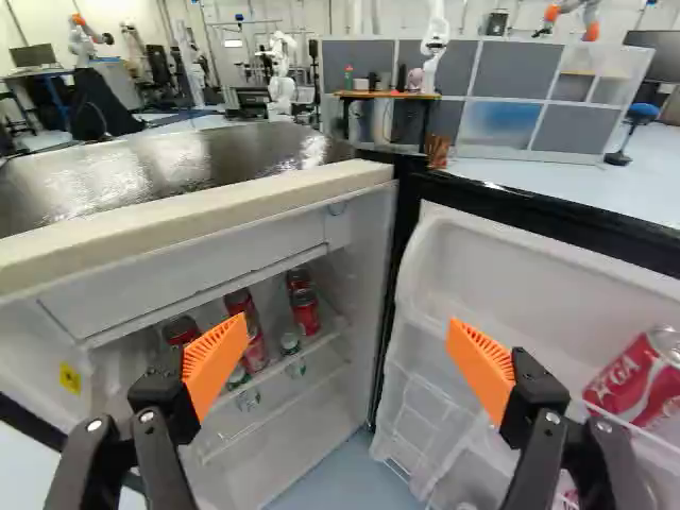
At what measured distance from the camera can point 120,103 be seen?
155.33 inches

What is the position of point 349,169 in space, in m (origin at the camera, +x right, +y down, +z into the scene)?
(-0.001, -0.115, 0.305)

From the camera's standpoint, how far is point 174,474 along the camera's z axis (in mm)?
82

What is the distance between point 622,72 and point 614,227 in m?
3.943

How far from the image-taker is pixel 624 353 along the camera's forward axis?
0.243 m

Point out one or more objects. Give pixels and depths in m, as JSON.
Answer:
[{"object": "red can", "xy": [639, 385], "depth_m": 0.229}]

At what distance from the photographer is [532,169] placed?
285.1 centimetres

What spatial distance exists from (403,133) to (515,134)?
132.5 centimetres

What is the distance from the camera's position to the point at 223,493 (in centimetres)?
59.3

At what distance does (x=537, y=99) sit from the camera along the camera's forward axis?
2.738 meters

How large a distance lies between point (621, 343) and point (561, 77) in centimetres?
368.6

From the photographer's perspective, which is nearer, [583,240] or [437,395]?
[583,240]

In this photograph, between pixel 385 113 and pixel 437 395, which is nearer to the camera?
pixel 437 395

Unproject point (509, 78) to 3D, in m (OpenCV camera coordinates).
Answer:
(1.707, -2.005, 2.671)

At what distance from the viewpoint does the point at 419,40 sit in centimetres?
251.1

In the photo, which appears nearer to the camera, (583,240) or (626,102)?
(583,240)

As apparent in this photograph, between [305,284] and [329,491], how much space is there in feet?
1.820

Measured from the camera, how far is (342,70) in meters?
2.716
